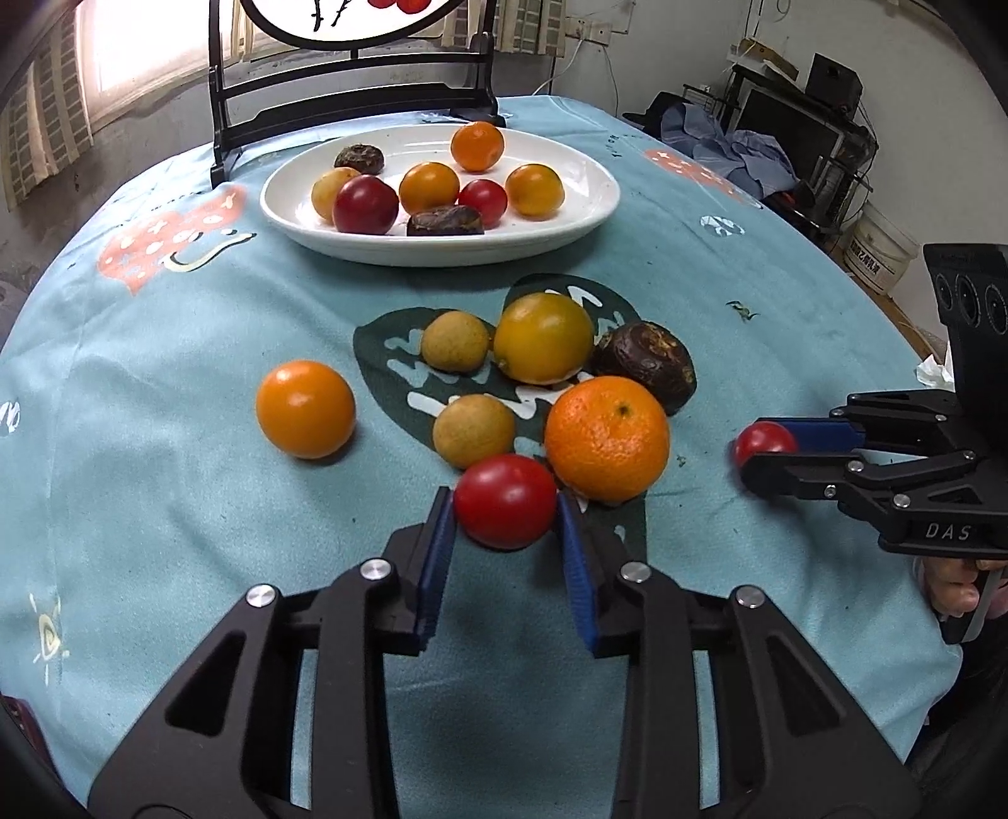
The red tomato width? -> around 1.2 inches
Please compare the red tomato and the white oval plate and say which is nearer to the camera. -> the red tomato
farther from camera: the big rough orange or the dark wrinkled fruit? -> the dark wrinkled fruit
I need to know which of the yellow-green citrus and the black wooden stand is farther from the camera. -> the black wooden stand
